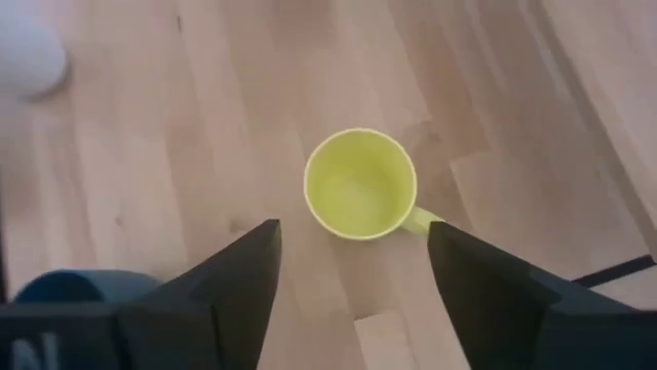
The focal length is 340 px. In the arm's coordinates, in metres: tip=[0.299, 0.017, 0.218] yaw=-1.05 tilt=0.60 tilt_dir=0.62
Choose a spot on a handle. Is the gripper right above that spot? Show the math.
Handle: pixel (421, 217)
Where the gripper would land: (354, 259)
Gap right in the image ≈ 0.052 m
Gap up in the image ≈ 0.030 m
Image right, in the arm's axes = (cos(yaw), sin(yaw)) = (cos(-1.05), sin(-1.05)) = (0.498, -0.867)
Image up, in the arm's axes = (-sin(yaw), cos(yaw)) = (0.867, 0.498)
Move = gap right × image right + gap up × image up = 0.052 × (0.498, -0.867) + 0.030 × (0.867, 0.498) = (0.052, -0.030) m
Goal = tip + move = (0.299, 0.017) + (0.052, -0.030) = (0.351, -0.013) m
Distance to move = √(0.052² + (-0.030)²) = 0.060 m
Lined up (within 0.02 m)? 0.060 ≥ 0.02, so no
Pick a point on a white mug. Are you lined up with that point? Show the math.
White mug: pixel (33, 54)
Where the gripper would land: (354, 259)
Gap right in the image ≈ -0.320 m
Gap up in the image ≈ 0.197 m
Image right, in the arm's axes = (cos(yaw), sin(yaw)) = (cos(-1.05), sin(-1.05)) = (0.498, -0.867)
Image up, in the arm's axes = (-sin(yaw), cos(yaw)) = (0.867, 0.498)
Move = gap right × image right + gap up × image up = -0.320 × (0.498, -0.867) + 0.197 × (0.867, 0.498) = (0.011, 0.376) m
Goal = tip + move = (0.299, 0.017) + (0.011, 0.376) = (0.310, 0.393) m
Distance to move = √(0.011² + 0.376²) = 0.376 m
Lined up (within 0.02 m)? 0.376 ≥ 0.02, so no
